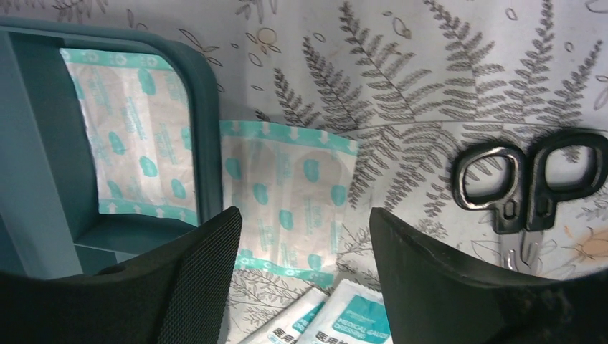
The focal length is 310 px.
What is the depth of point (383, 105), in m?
0.135
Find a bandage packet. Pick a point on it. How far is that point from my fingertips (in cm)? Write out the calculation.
Where the fingertips would meet: pixel (305, 213), depth ≈ 14.9 cm
Bandage packet: pixel (287, 170), depth ≈ 15.2 cm
Ahead = object depth - fingertip depth = 15.2 - 14.9 = 0.3 cm
Right of the fingertips ≈ -0.9 cm
Down from the fingertips ≈ -2.1 cm
Straight-line distance = sqrt(ahead^2 + right^2 + down^2) = sqrt(0.3^2 + (-0.9)^2 + (-2.1)^2) = 2.3 cm
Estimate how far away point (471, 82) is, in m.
0.126
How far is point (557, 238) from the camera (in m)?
0.151
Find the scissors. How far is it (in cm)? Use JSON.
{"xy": [522, 203], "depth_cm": 14.1}
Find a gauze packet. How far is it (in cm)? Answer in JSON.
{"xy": [311, 302], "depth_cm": 19.1}
